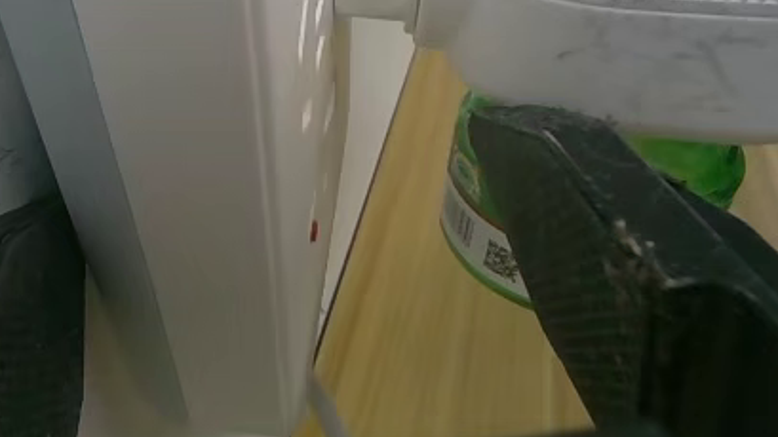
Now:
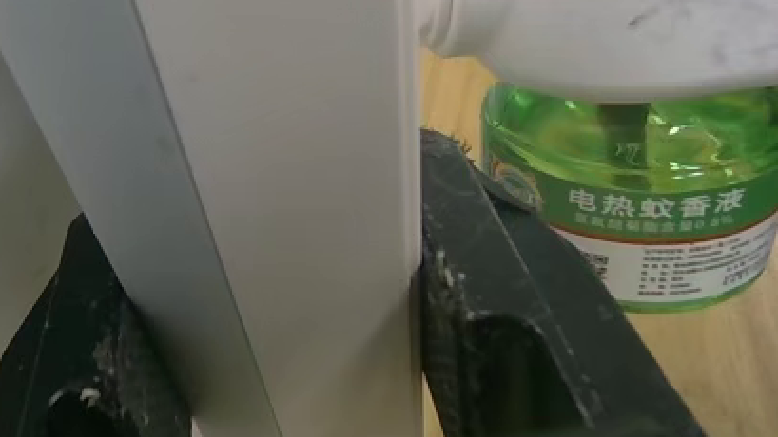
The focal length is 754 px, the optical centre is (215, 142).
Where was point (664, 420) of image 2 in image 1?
on the gripper
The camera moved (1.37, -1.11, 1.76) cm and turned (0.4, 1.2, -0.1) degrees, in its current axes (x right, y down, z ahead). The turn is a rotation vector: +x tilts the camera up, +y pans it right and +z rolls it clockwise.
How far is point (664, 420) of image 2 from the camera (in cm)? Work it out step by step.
Same point in image 1: it moves with the camera, so can't triangulate
Depth by eye ≈ 5.9 cm
